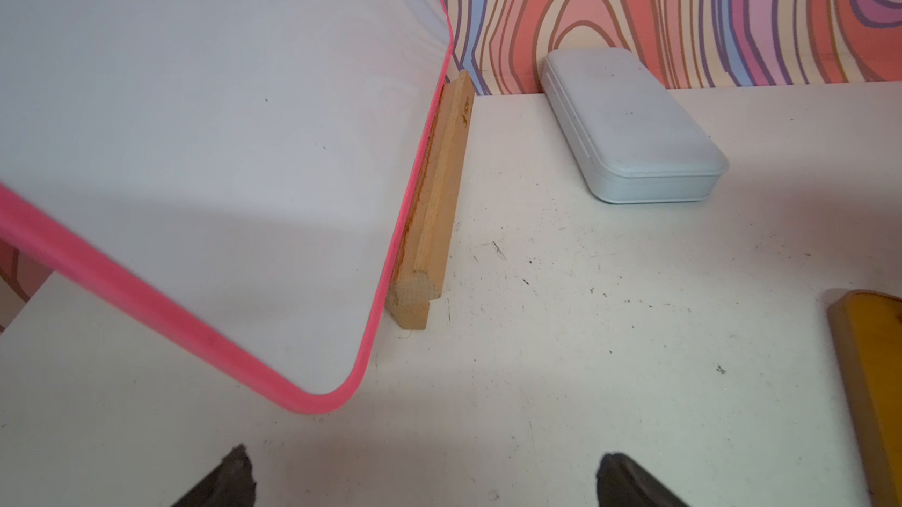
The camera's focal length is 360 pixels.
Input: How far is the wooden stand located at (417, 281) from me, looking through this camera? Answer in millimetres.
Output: about 160 mm
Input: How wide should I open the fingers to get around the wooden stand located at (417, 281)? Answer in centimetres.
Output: about 2.2 cm
